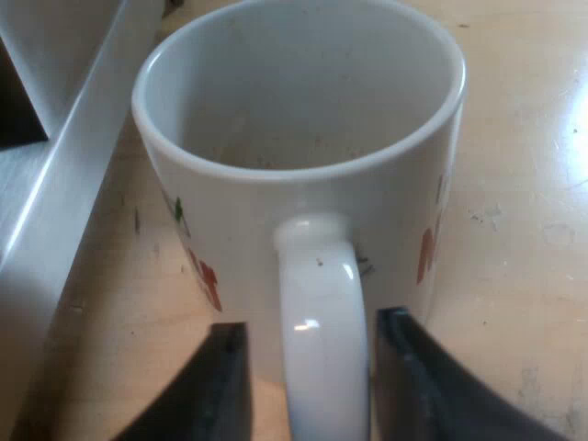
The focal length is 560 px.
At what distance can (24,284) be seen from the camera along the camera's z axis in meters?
0.172

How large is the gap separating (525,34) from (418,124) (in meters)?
0.208

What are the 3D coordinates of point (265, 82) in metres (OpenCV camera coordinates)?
(-0.012, -0.048, 0.181)

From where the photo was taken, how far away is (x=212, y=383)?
8.8 cm

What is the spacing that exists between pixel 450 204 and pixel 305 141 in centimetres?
7.7

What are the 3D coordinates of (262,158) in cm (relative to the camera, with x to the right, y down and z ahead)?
(-1.4, -2.5, 19.7)

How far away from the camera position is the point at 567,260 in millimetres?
215

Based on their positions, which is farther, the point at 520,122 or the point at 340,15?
the point at 520,122

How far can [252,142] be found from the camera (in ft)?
0.630

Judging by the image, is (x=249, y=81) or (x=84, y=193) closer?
(x=249, y=81)

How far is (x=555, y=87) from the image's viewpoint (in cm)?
29.0

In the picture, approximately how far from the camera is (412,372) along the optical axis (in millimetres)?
81

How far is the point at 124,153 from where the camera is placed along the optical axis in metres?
0.275

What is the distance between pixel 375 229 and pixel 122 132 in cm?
19.5

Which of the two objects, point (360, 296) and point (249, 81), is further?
point (249, 81)

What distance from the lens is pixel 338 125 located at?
7.55 inches

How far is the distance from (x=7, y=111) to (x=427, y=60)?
0.458 ft

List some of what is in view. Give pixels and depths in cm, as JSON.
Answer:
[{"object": "mug", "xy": [294, 184], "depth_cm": 11.9}]
